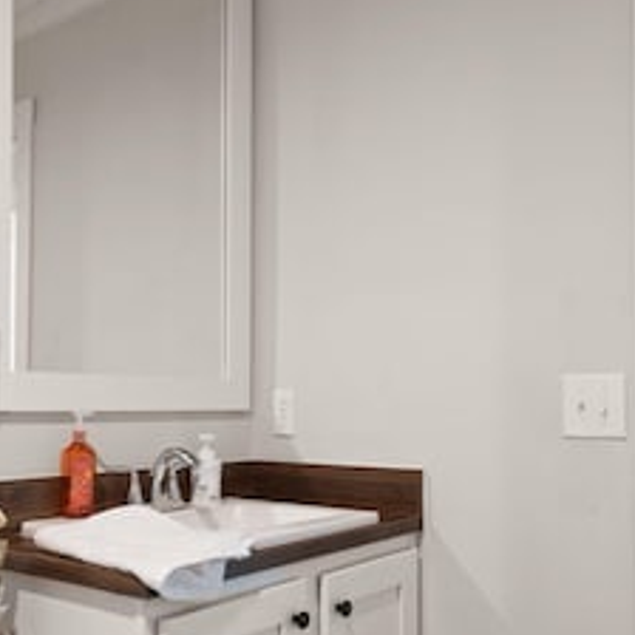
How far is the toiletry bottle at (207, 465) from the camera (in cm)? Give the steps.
Edge pixels: (210, 433), (206, 506)
True size: about 15.1 cm
Size in pixels = sqrt((210 - 206)^2 + (506 - 433)^2) = 73 px
Focal length: about 810 px
Depth = focal length * true size / size in pixels = 810 * 15.1 / 73 = 167.5 cm
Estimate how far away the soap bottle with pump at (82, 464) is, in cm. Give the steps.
Edge pixels: (79, 412), (79, 517)
True size: about 19.8 cm
Size in pixels = 517 - 412 = 105 px
Depth = focal length * true size / size in pixels = 810 * 19.8 / 105 = 152.7 cm
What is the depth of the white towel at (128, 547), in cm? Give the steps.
Edge pixels: (28, 524), (227, 582)
True size: about 30.7 cm
Size in pixels = sqrt((227 - 28)^2 + (582 - 524)^2) = 207 px
Depth = focal length * true size / size in pixels = 810 * 30.7 / 207 = 120.1 cm
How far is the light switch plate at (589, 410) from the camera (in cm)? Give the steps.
Edge pixels: (560, 406), (626, 406)
True size: about 12.4 cm
Size in pixels = 626 - 560 = 66 px
Depth = focal length * true size / size in pixels = 810 * 12.4 / 66 = 152.2 cm
